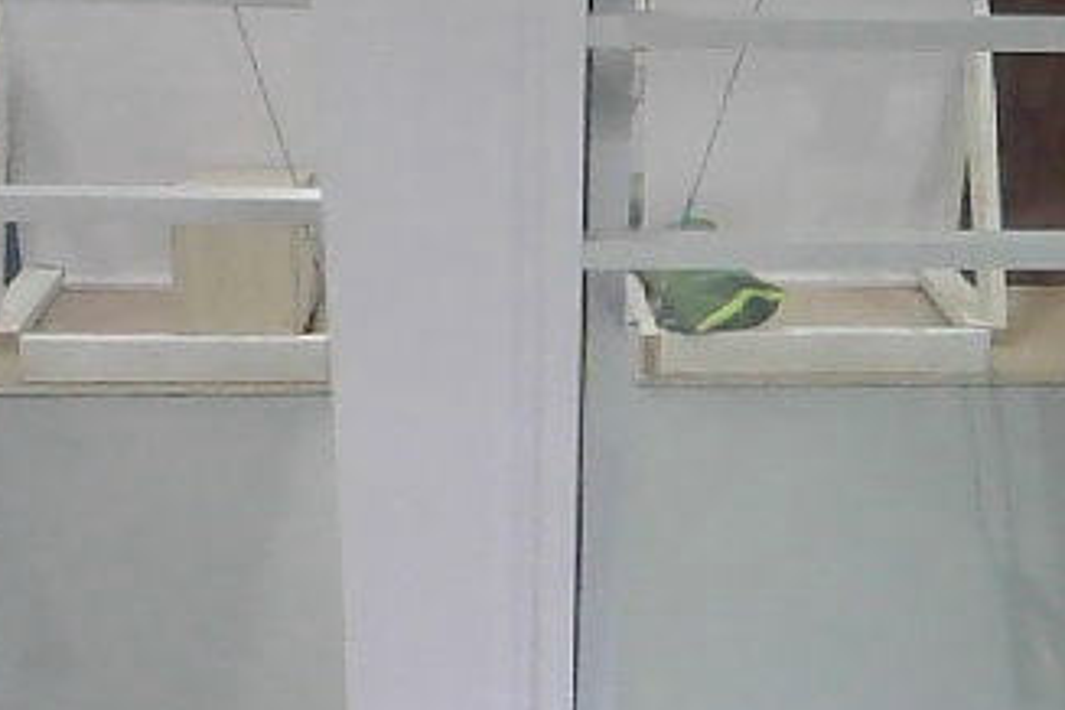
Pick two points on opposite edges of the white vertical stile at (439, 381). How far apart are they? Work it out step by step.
Real size ≈ 7.7 cm
Edges: (333, 381), (578, 381)
Size in pixels = 578 - 333 = 245 px
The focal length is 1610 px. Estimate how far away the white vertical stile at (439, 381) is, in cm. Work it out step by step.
Distance from the camera = focal length · real size / size in pixels = 1610 · 7.7 / 245 = 50.6 cm
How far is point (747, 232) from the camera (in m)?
0.514
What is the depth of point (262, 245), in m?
0.495
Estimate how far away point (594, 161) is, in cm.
47.8
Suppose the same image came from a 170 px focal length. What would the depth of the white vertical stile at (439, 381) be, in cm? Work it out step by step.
Distance from the camera = focal length · real size / size in pixels = 170 · 7.7 / 245 = 5.3 cm
